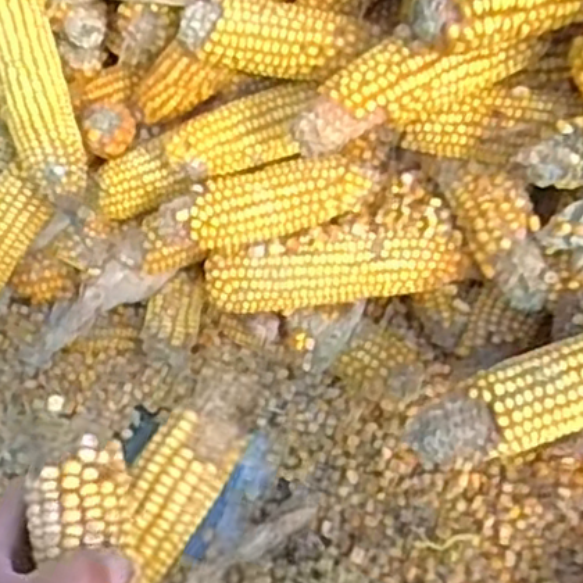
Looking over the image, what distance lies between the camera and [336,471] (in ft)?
2.339

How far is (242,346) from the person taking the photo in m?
0.745

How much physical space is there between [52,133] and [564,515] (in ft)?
1.476

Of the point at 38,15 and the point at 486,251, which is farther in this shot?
the point at 38,15

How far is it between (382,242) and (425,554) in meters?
0.233

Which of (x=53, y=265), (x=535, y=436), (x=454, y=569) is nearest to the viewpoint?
(x=535, y=436)

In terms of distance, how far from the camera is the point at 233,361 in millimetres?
745

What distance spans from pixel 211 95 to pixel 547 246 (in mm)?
257

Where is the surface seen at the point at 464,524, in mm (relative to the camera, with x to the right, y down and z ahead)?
(123, 166, 670)

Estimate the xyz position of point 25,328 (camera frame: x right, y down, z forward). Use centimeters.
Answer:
(-22.1, 3.1, 75.1)

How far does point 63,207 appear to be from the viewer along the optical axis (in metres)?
0.633

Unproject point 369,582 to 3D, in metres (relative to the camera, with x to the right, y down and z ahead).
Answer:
(0.057, 0.212, 0.685)

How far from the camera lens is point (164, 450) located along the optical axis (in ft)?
1.497

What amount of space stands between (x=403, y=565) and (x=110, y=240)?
32.6 centimetres

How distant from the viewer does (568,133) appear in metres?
0.531

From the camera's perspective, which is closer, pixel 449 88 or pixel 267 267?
pixel 449 88

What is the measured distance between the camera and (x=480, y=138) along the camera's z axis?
1.889 ft

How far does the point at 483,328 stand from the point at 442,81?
0.600 ft

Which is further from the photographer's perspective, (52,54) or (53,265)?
(53,265)

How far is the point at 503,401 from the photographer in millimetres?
531

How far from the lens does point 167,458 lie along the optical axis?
454 mm

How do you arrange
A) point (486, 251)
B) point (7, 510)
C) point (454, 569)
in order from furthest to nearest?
point (454, 569) → point (486, 251) → point (7, 510)

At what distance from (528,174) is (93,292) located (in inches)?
13.34
